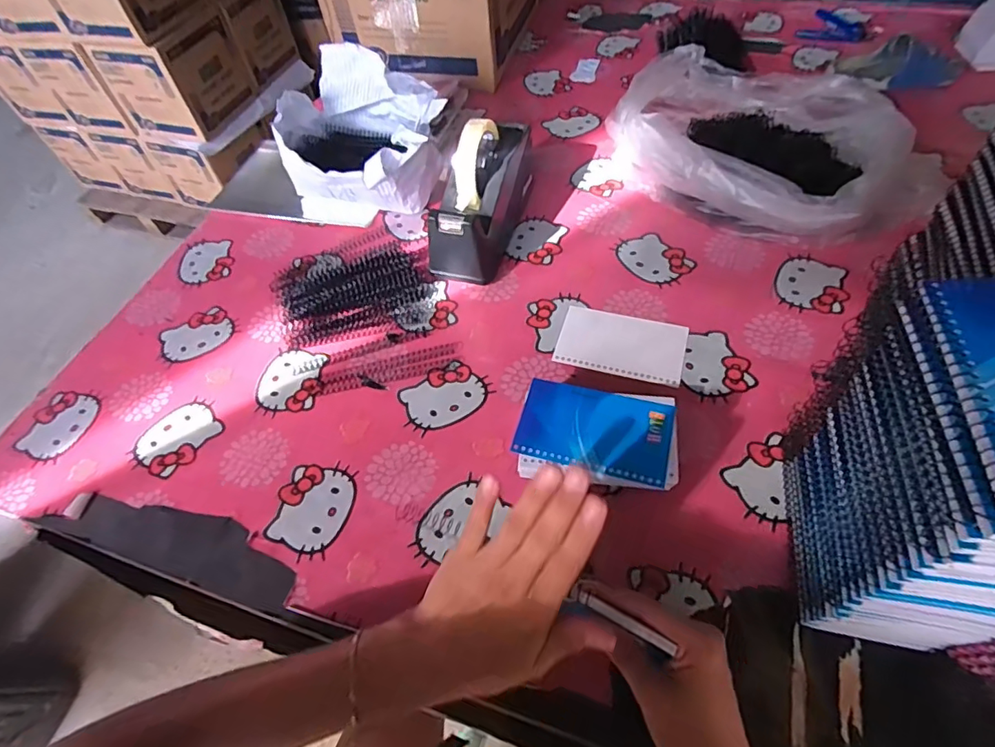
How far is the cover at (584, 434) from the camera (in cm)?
45.9
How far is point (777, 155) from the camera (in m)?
0.603
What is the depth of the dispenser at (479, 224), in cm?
62.6
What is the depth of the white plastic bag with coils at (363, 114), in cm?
69.5
